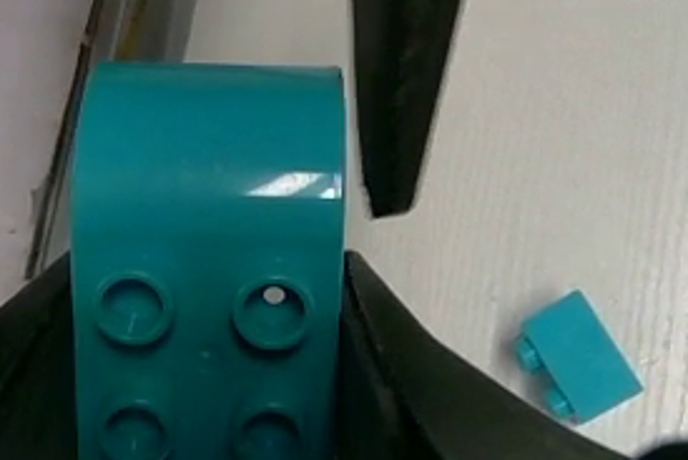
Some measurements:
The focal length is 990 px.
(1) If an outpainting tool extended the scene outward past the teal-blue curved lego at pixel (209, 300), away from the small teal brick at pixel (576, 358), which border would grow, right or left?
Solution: Left.
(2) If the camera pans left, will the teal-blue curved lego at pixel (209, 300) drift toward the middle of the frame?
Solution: Yes.
